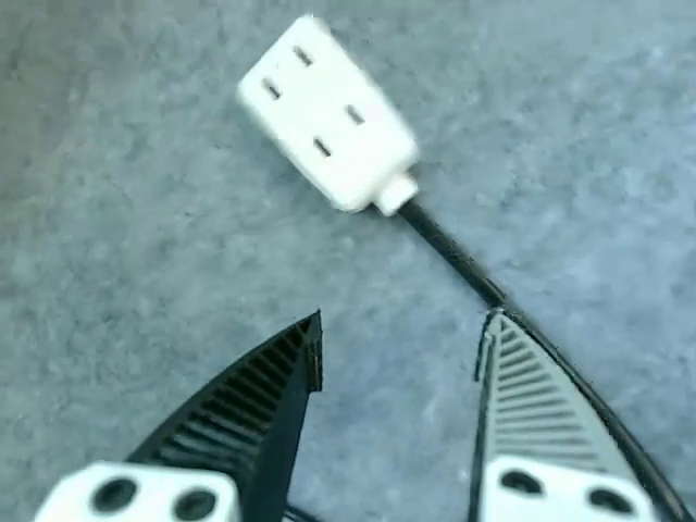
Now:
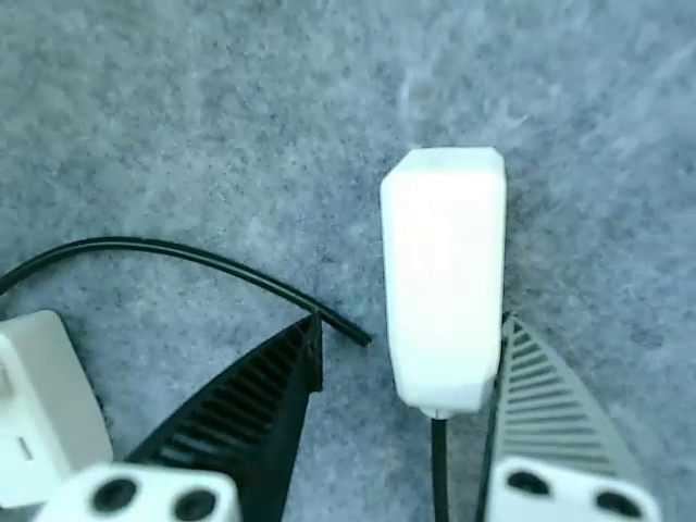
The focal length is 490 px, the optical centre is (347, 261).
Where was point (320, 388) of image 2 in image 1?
on the gripper
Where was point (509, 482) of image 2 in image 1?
on the gripper
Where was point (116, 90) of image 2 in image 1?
hidden
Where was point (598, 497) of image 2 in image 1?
on the gripper
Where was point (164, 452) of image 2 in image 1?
on the gripper
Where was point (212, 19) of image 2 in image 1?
hidden
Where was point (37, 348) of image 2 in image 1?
out of view
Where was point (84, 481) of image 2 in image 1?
on the gripper
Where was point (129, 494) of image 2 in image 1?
on the gripper
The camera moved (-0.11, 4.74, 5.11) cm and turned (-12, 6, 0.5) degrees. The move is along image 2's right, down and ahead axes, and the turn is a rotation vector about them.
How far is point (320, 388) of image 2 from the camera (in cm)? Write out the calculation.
Match in image 1: it moves with the camera, so can't triangulate
Depth by eye ≈ 12.0 cm
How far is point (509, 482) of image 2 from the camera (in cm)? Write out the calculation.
Match in image 1: it moves with the camera, so can't triangulate
Depth by eye ≈ 7.6 cm
